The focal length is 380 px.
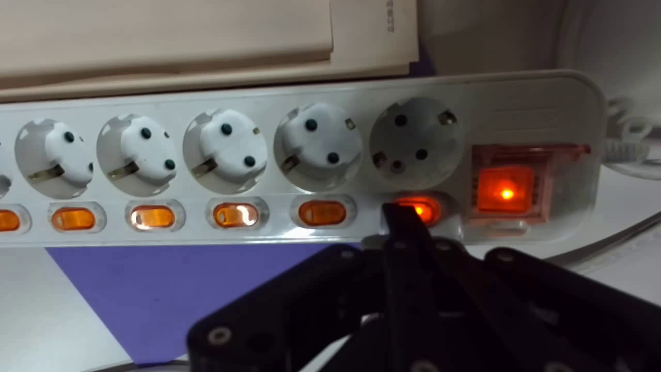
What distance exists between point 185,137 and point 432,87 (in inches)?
4.48

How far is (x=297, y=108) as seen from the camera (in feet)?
0.555

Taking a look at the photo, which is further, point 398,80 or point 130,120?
point 130,120

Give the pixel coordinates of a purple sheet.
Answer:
(206, 300)

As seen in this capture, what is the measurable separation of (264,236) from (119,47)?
12.4cm

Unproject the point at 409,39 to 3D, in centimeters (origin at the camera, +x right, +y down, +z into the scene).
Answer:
(3.4, -6.5, 16.5)

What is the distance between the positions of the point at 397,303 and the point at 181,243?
142 millimetres

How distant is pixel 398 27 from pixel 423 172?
0.066m

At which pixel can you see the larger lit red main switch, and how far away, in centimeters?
[505,190], 17.2 centimeters

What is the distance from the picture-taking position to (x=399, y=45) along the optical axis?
0.545 ft

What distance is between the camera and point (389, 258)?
0.391 ft

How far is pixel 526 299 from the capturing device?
0.371ft

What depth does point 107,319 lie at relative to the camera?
0.851 feet

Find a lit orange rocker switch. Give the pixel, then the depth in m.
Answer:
(428, 211), 0.176 m

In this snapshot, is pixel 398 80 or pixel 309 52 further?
pixel 309 52

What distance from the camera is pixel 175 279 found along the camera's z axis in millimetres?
245

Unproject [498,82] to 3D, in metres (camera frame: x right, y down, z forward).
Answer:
(0.069, -0.044, 0.158)

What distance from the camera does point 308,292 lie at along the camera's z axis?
101mm

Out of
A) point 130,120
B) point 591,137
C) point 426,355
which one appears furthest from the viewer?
point 130,120

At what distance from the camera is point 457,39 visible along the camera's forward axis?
0.191 m
